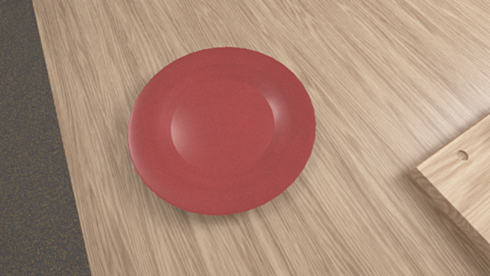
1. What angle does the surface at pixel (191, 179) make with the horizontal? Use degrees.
17
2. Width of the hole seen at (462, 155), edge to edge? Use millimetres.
14
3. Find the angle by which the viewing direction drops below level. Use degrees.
66
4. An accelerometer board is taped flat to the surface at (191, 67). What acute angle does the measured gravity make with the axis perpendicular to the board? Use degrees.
14
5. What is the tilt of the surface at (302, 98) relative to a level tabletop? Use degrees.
14
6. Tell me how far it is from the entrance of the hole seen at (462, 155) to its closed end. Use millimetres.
3
